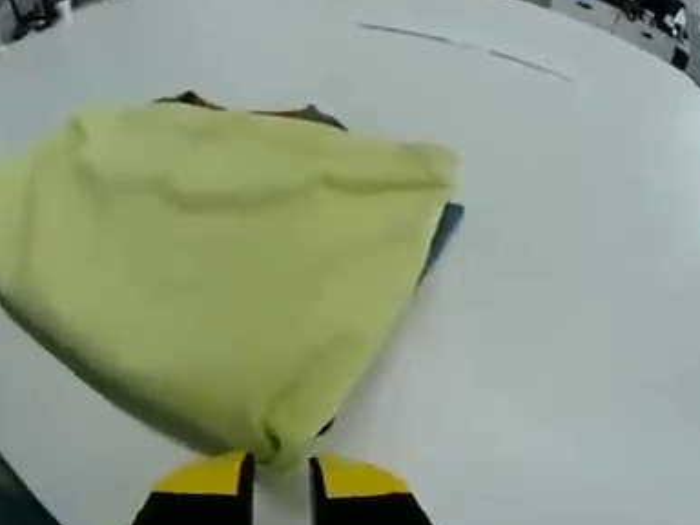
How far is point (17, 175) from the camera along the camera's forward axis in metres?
0.242

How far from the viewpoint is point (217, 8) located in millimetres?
591

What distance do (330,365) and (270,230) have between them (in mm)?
86

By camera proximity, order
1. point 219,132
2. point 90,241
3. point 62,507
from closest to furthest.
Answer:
point 62,507 → point 90,241 → point 219,132

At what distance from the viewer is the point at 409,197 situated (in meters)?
0.213

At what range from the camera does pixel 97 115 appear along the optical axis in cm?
29.6

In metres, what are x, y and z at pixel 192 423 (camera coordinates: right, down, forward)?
(-0.060, 0.063, 0.131)

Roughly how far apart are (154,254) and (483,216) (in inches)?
7.26

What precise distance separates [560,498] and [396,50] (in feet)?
1.415

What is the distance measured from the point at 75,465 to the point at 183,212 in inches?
5.78

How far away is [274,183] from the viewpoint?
8.84 inches

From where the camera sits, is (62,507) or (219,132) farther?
(219,132)

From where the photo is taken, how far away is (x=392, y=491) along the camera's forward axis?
0.272 feet

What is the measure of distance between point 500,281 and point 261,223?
12.8cm

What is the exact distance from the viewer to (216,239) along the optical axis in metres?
0.194

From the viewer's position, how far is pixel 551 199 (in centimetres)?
22.8

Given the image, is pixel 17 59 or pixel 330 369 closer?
pixel 330 369

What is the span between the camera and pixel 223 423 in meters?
0.128

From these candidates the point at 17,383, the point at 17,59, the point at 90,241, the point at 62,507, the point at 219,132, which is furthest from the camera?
the point at 17,59

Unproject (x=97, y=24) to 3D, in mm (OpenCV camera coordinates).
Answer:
(-609, -639, 698)

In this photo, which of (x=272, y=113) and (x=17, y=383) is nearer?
(x=17, y=383)

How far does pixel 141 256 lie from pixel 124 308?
0.035 m

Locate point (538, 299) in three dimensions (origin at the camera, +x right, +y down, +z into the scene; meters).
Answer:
(0.096, 0.017, 0.177)
